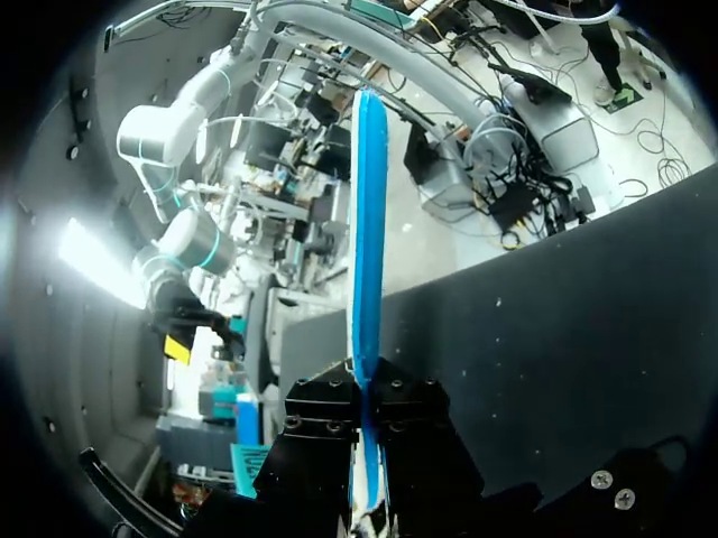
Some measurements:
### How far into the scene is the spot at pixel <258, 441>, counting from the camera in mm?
Close to 1085 mm.

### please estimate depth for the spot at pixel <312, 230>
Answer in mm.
2376 mm, roughly.

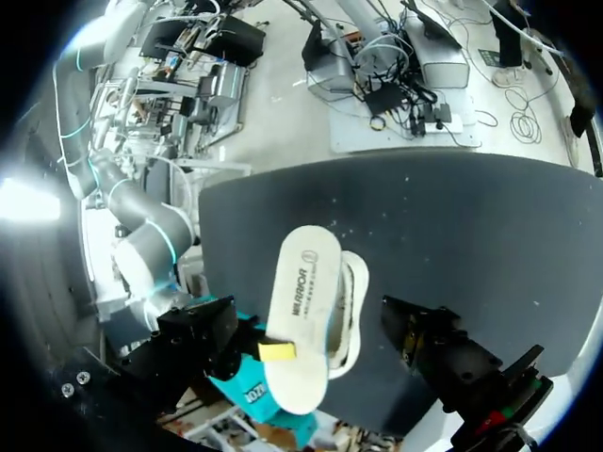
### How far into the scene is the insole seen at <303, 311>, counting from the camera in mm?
Close to 191 mm.

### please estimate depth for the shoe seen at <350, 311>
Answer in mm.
265 mm, roughly.

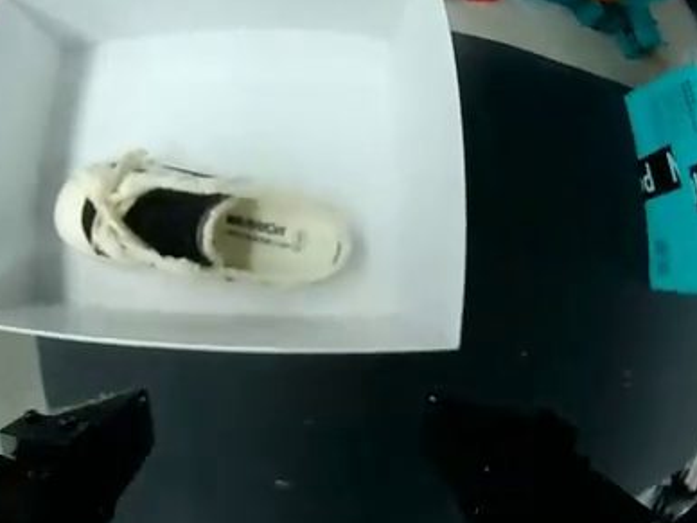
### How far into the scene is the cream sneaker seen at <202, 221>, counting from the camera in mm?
Close to 250 mm.

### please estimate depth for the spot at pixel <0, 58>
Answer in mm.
195 mm, roughly.

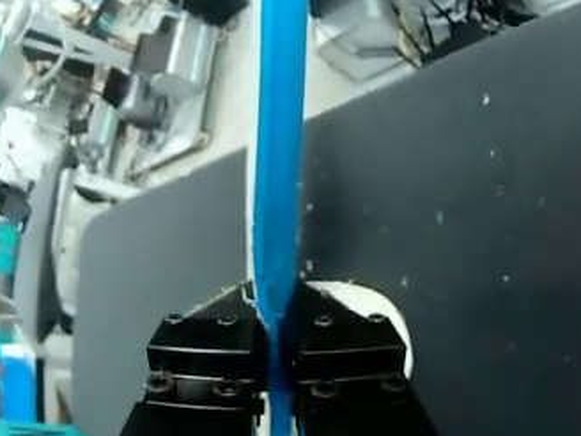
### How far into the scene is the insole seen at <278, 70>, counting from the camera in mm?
Close to 68 mm.

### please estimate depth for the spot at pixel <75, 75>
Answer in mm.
3445 mm, roughly.

